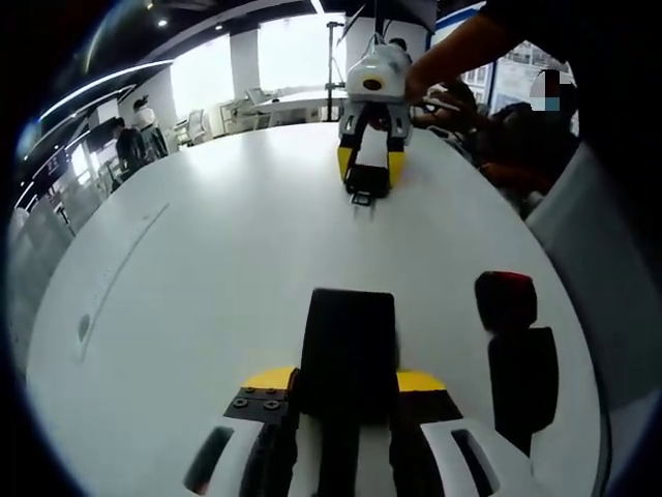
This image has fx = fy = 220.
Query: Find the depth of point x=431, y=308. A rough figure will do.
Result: 16 cm
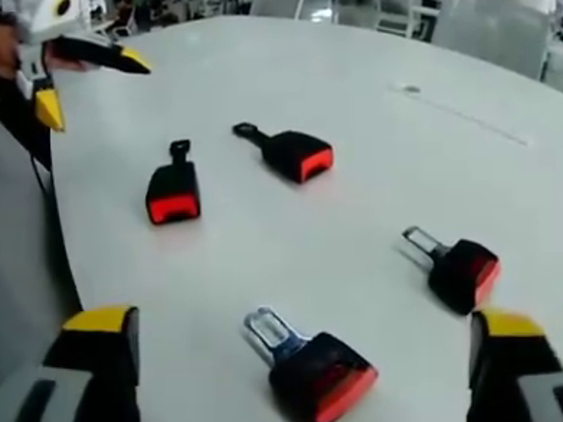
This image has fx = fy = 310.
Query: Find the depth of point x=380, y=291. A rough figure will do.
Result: 21 cm
